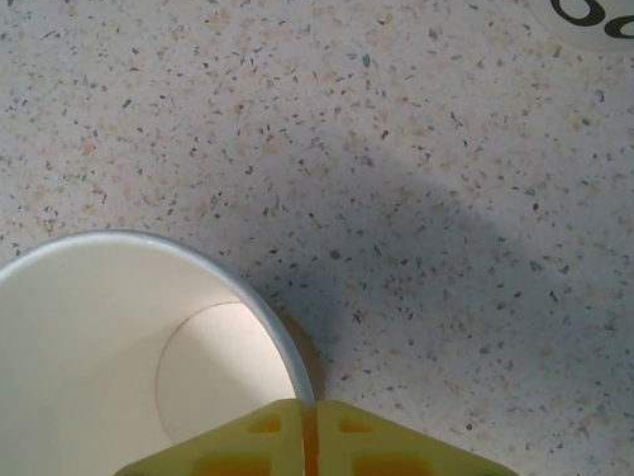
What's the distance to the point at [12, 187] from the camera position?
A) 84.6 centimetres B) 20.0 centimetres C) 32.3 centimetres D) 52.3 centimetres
B
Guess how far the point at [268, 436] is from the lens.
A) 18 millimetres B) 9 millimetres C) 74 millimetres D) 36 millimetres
C
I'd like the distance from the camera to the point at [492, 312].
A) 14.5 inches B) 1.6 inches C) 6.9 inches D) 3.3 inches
C
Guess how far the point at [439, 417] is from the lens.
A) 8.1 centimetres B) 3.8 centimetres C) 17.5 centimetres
C
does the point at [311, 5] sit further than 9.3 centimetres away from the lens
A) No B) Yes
B
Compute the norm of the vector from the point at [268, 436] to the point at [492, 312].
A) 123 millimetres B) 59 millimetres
A
